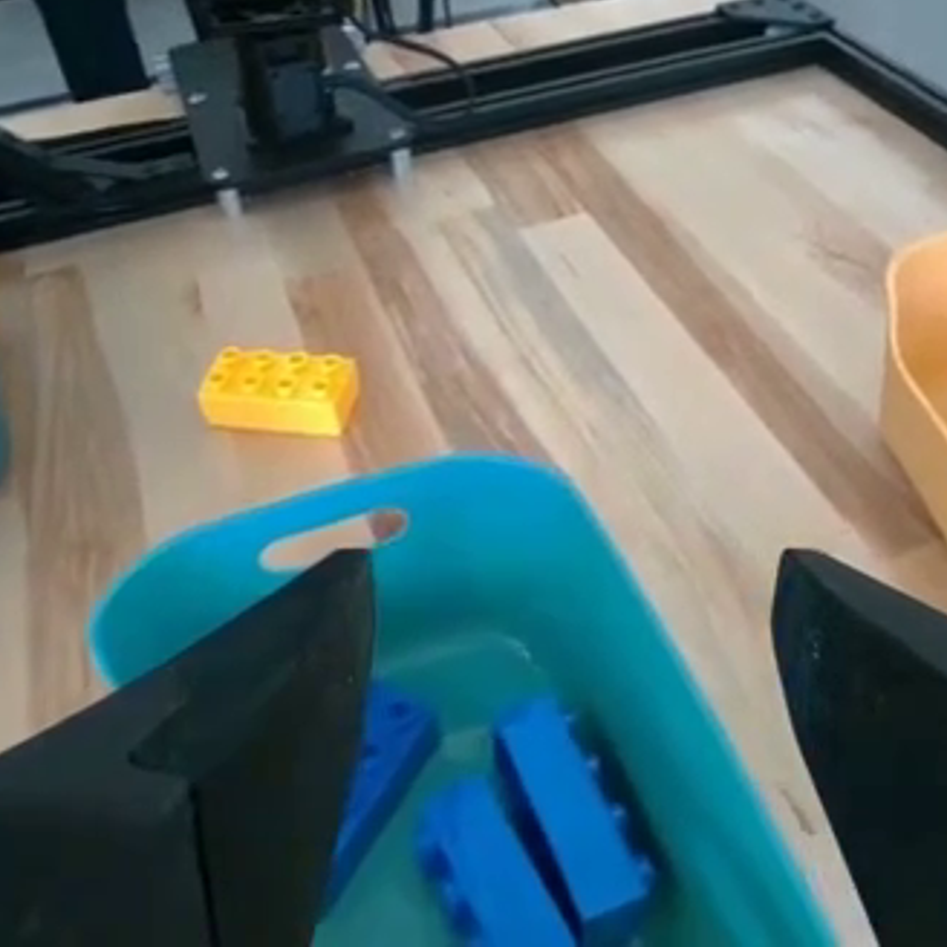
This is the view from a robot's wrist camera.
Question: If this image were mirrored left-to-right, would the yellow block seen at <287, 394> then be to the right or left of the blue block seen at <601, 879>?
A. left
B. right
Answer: B.

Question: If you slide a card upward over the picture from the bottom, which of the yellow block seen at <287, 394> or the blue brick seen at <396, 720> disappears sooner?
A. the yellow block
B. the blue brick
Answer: B.

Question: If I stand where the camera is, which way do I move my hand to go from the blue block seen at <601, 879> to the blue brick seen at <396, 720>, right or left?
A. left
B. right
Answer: A.

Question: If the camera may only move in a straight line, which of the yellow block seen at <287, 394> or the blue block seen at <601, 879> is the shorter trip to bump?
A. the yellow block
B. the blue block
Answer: B.

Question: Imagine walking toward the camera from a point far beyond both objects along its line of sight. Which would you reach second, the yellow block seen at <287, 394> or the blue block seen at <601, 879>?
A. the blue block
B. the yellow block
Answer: A.

